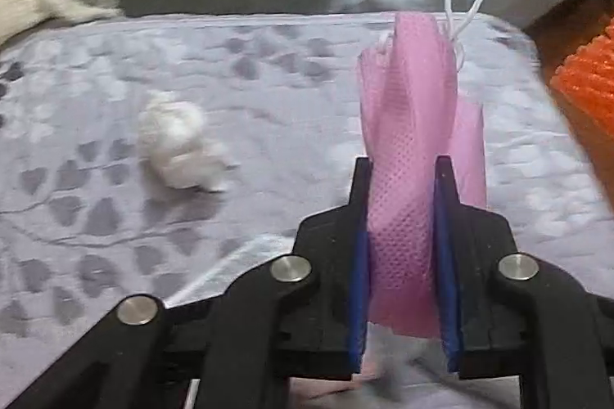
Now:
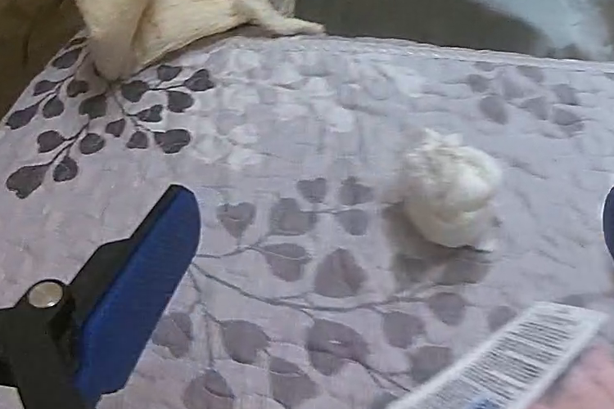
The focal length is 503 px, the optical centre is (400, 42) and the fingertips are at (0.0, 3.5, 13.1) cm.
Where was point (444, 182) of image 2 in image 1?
[157, 133]
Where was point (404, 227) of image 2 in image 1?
[152, 175]
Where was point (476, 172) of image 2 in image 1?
[181, 122]
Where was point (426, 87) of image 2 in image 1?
[189, 54]
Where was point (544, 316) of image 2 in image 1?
[257, 246]
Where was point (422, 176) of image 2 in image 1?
[145, 130]
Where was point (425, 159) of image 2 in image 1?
[148, 115]
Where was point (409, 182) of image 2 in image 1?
[140, 136]
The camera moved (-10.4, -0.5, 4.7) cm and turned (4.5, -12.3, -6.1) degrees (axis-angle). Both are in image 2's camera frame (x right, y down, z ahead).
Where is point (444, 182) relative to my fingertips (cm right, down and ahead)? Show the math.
Match in image 1: (157, 133)
Lens distortion: too large to triangulate
Depth ≈ 22.5 cm
Right of the camera = (x - centre x) × depth / focal length = (444 - 400) × 22.5 / 503 = 2.0 cm
Down from the camera = (y - centre y) × depth / focal length = (182 - 42) × 22.5 / 503 = 6.3 cm
Offset = (right, down, depth) - fingertips = (2.0, 6.3, 22.5) - (0.0, 3.5, 13.1) = (2.0, 2.8, 9.4) cm
Between the fingers? no
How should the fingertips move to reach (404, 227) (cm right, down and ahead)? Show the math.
Match in image 1: (152, 175)
Lens distortion: too large to triangulate
Depth ≈ 25.8 cm
Right of the camera ≈ 0.2 cm
Down from the camera ≈ 10.0 cm
Offset = (right, down, depth) - fingertips = (0.2, 10.0, 25.8) - (0.0, 3.5, 13.1) = (0.2, 6.5, 12.7) cm
Between the fingers? no
